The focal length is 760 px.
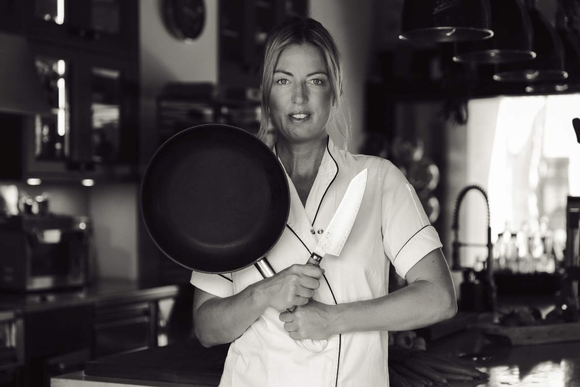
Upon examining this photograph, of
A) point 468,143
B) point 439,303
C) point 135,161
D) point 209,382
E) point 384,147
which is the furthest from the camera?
point 468,143

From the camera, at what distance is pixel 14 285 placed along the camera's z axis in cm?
336

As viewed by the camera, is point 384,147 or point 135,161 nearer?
point 135,161

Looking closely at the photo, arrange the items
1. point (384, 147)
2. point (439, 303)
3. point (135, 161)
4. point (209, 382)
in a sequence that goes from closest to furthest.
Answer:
1. point (439, 303)
2. point (209, 382)
3. point (135, 161)
4. point (384, 147)

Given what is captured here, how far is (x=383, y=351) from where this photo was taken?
55.7 inches

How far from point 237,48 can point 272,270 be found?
3.66 metres

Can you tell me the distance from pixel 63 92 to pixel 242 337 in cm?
245

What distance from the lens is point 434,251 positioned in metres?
1.39

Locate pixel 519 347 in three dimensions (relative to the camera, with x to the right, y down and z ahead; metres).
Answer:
(0.70, 0.47, 2.31)

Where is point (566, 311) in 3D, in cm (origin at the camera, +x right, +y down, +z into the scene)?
(91, 39, 249)

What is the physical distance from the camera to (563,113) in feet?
23.2

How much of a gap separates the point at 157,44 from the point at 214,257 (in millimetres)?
2908

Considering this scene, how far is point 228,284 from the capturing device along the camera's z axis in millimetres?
1477

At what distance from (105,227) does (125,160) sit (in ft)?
1.44

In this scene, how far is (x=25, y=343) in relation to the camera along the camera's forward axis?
2.97m

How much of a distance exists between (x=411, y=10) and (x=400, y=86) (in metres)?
4.68

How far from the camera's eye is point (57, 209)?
4.02 meters

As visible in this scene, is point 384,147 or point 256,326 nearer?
point 256,326

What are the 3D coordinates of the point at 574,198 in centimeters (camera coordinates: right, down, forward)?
(101, 2, 270)

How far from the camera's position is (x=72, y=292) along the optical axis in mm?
3484

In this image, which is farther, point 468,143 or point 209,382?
point 468,143

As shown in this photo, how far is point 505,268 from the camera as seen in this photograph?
12.9 ft

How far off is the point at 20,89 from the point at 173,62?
4.05 feet
